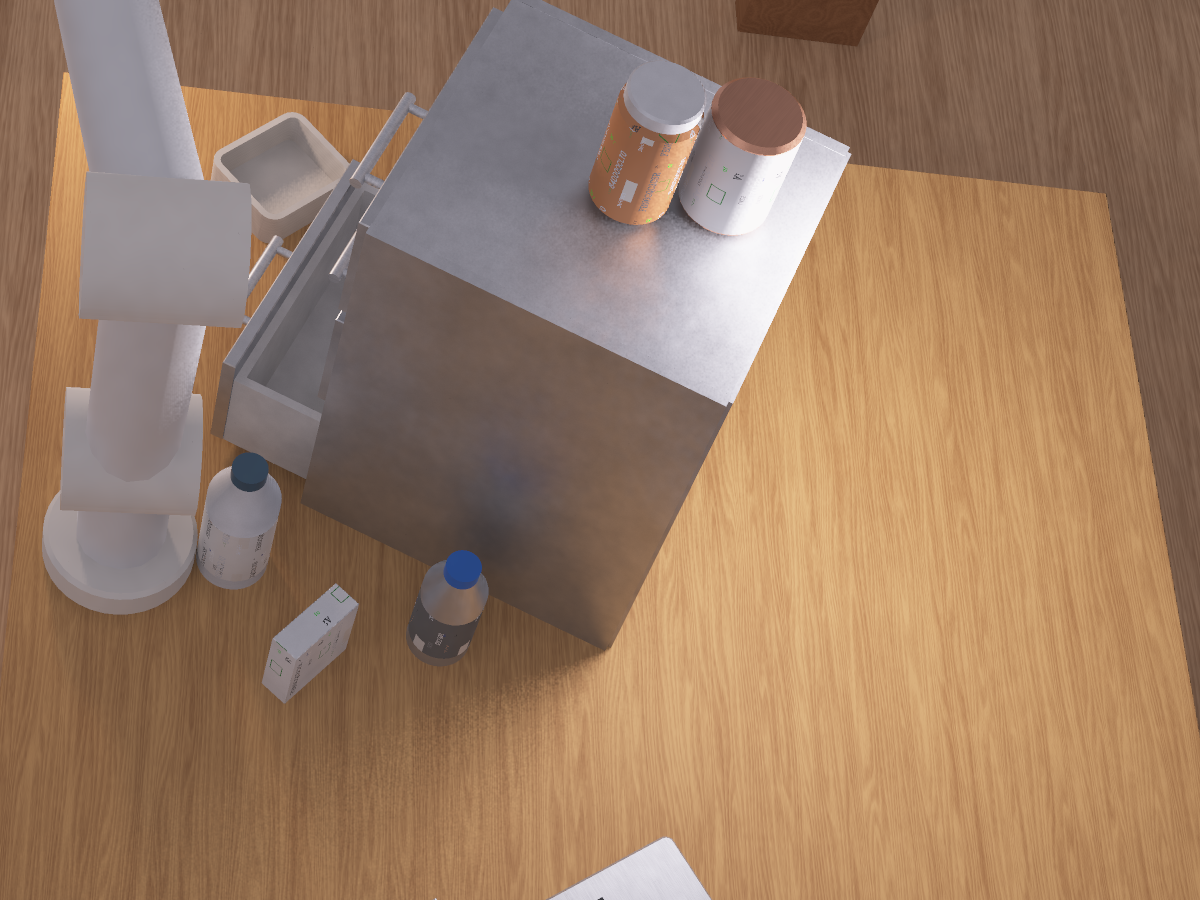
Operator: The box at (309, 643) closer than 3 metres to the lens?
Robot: yes
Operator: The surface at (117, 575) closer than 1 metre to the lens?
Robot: no
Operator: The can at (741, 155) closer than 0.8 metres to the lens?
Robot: no
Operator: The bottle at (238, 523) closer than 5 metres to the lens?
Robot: yes
